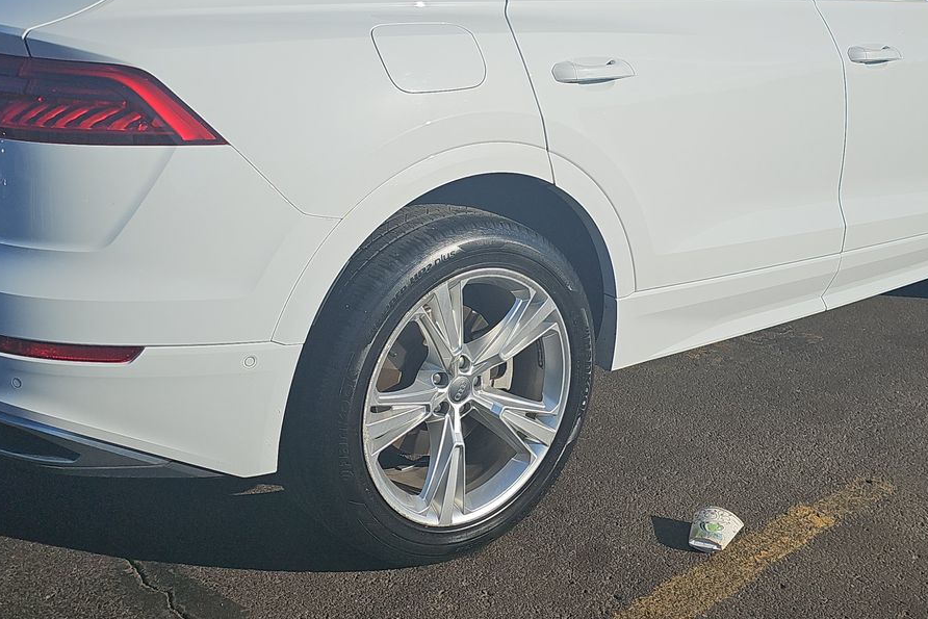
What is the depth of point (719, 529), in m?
3.115
